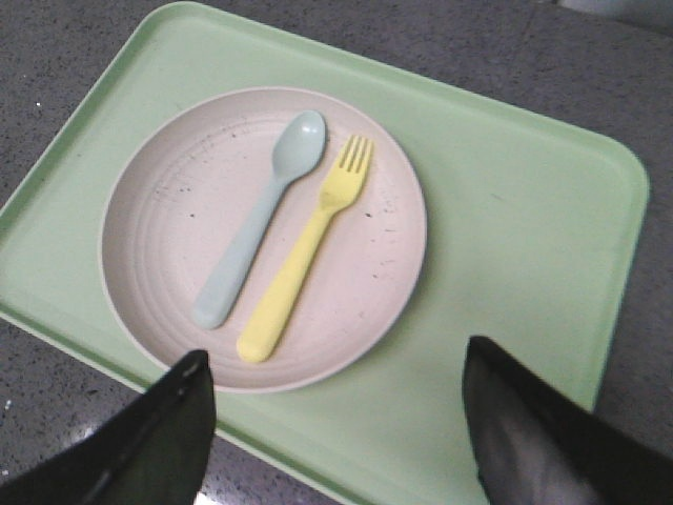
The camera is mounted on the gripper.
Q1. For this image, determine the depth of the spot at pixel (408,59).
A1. roughly 0.384 m

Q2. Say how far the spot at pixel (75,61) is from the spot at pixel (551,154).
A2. roughly 0.359 m

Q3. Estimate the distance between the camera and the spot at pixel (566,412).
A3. roughly 0.081 m

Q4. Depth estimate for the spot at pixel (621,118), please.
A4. roughly 0.355 m

